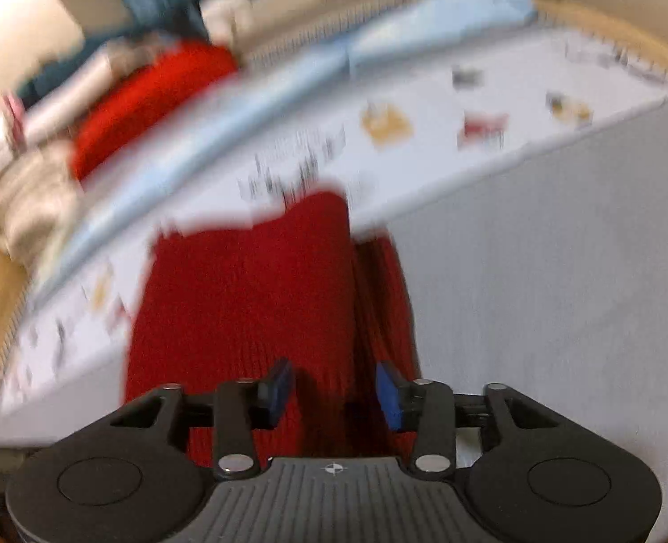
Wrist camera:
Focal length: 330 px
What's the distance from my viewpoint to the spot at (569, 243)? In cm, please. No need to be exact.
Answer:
22 centimeters
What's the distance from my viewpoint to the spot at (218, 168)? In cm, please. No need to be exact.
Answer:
62 centimeters
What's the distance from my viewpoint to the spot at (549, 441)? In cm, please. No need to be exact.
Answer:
5 centimeters
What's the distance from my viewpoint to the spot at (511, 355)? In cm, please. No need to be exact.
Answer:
19 centimeters
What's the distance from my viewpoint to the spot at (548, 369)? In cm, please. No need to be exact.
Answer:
17 centimeters
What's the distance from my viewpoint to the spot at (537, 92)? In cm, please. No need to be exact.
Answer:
35 centimeters
